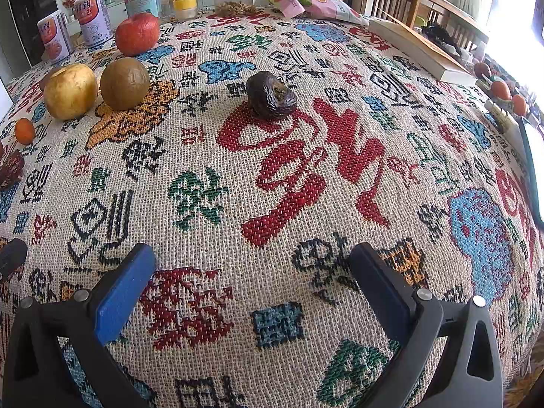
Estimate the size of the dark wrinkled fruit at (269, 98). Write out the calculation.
Physical span ≈ 3.8 cm
Opposite edges: (247, 79), (288, 114)
Span in pixels = √((288 - 247)² + (114 - 79)²) = 54 px
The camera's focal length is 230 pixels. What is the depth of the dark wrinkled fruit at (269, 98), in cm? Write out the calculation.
Depth = focal length × physical span / span in pixels = 230 × 3.8 / 54 = 16.2 cm
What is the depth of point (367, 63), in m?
0.237
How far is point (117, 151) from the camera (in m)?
0.152
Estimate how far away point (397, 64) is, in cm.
24.5
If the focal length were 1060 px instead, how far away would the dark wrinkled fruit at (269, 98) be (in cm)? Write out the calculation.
Depth = focal length × physical span / span in pixels = 1060 × 3.8 / 54 = 74.6 cm
